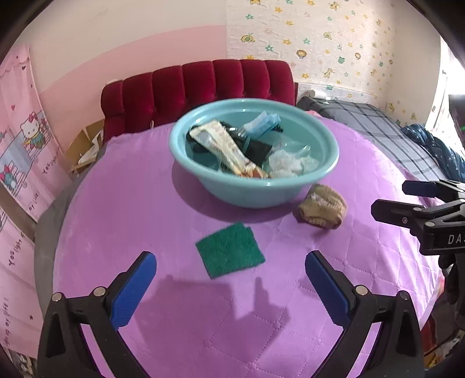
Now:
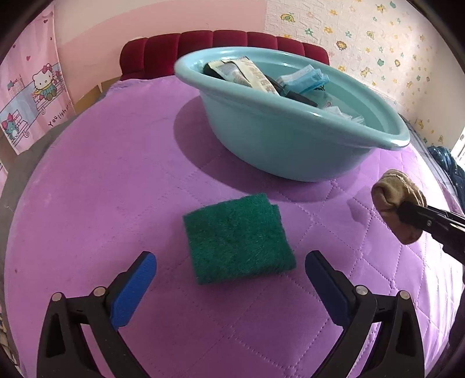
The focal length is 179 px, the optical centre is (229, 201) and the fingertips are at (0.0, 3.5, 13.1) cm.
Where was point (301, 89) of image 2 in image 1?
[259, 134]
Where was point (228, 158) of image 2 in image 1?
[214, 200]
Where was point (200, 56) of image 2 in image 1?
[181, 125]
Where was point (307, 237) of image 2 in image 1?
[271, 243]
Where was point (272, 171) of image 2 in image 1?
[244, 205]
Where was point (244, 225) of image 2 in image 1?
[231, 242]
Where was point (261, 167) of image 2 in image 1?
[237, 204]
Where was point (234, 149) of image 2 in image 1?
[217, 195]
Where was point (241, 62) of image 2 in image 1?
[212, 130]
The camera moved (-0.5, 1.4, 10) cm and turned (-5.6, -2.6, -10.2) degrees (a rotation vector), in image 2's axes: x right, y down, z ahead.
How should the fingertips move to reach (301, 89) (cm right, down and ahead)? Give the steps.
In image 1: (259, 134)
Lens distortion: too large to triangulate
Depth ≈ 20.1 cm
Right of the camera ≈ 10.2 cm
Down from the camera ≈ -15.7 cm
Offset = (right, down, depth) - fingertips = (10.2, -15.7, 20.1) - (0.0, 3.5, 13.1) = (10.2, -19.2, 7.0) cm
Between the fingers? no
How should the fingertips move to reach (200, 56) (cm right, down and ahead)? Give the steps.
In image 1: (181, 125)
Lens distortion: too large to triangulate
Depth ≈ 16.5 cm
Right of the camera ≈ -3.6 cm
Down from the camera ≈ -17.9 cm
Offset = (right, down, depth) - fingertips = (-3.6, -17.9, 16.5) - (0.0, 3.5, 13.1) = (-3.6, -21.4, 3.4) cm
Between the fingers? no
